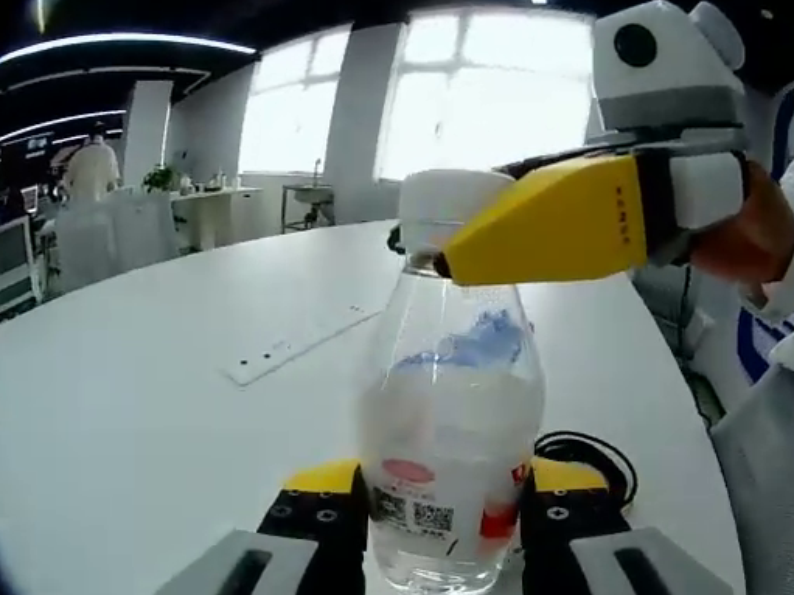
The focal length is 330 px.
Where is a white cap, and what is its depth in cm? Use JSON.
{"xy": [440, 198], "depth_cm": 7.3}
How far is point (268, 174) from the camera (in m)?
3.254
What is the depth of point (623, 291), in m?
1.040
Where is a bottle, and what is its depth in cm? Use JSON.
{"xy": [451, 400], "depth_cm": 7.5}
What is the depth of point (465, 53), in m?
2.118
